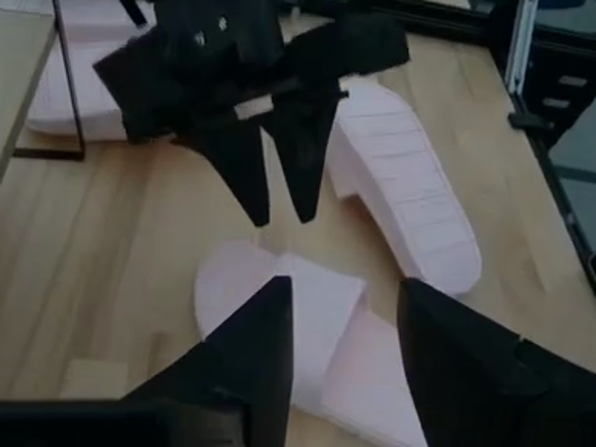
In camera coordinates, the point at (49,31) has a depth of 0.351 metres.
The point at (137,355) is at a depth of 0.370 metres.
The camera sees the point at (23,212) at a depth of 0.425 metres.
A straight line from the point at (23,197) to the point at (23,212) would be 0.018 metres long.
A string stretched from the point at (469,5) to the point at (450,341) would measure 0.902 metres.
Between the point at (469,5) and the point at (559,374), the one more in the foreground is the point at (559,374).
The camera sees the point at (23,197) at a depth of 0.434 metres.
